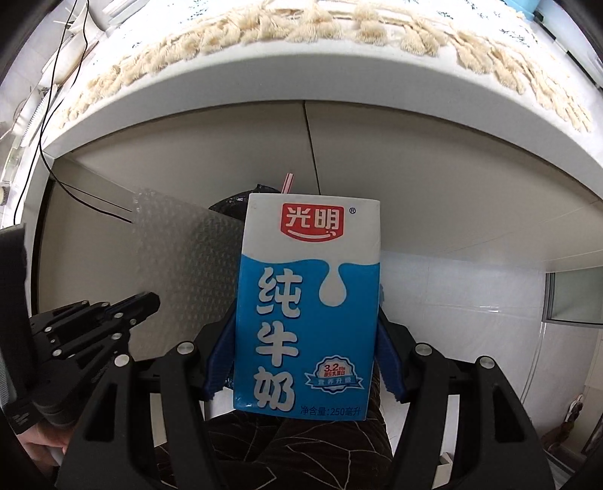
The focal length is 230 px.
Before I do anything, I need to know how wide the milk carton is. Answer in a sentence.
Answer: The estimated width of the milk carton is 6.2 cm.
I'd like the distance from the camera to the milk carton. Answer in a sentence.
Answer: The range from the camera to the milk carton is 10.0 cm.
